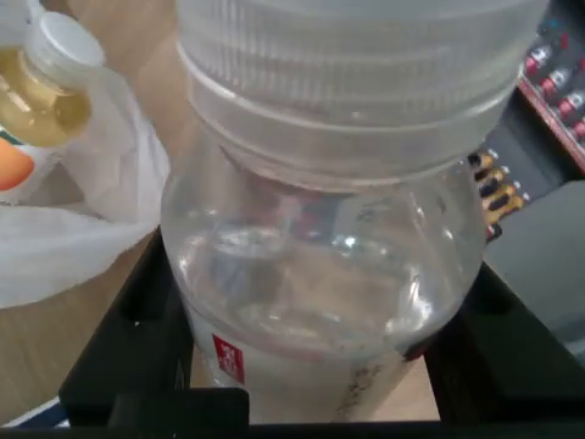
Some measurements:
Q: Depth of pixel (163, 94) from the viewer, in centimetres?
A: Close to 42.6 cm.
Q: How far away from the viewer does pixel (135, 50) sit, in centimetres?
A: Its depth is about 43.2 cm.
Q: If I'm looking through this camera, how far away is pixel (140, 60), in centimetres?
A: It's roughly 43.1 cm from the lens.
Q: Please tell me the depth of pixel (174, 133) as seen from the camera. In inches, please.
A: The depth is 16.8 in.
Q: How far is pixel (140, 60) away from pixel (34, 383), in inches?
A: approx 13.6 in
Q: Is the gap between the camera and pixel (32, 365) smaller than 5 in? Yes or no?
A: No.
